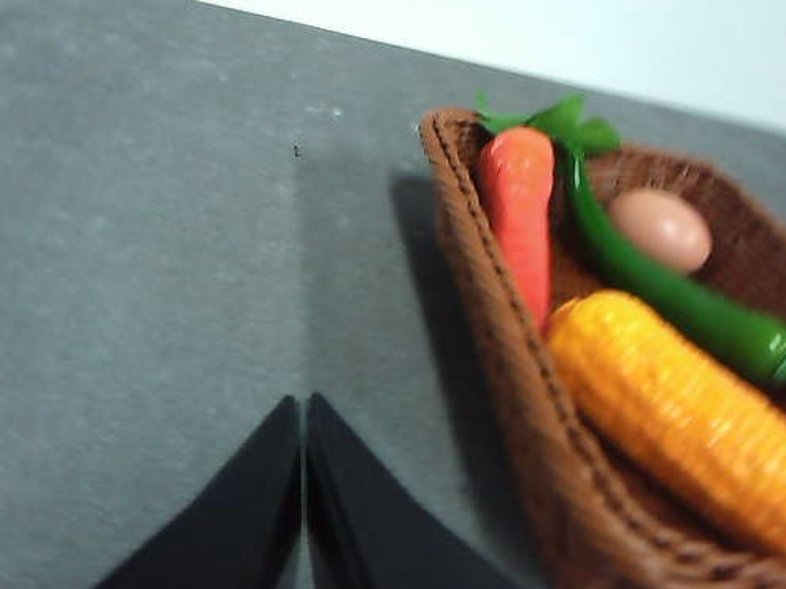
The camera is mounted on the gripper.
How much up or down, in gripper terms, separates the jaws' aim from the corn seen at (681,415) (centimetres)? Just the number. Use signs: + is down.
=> 8.2
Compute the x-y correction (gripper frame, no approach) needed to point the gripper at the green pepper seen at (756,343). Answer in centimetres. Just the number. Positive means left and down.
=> (-20.6, 8.9)
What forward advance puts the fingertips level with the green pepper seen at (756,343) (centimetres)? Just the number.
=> 18.9
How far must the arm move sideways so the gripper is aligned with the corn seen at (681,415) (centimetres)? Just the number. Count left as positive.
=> -13.7
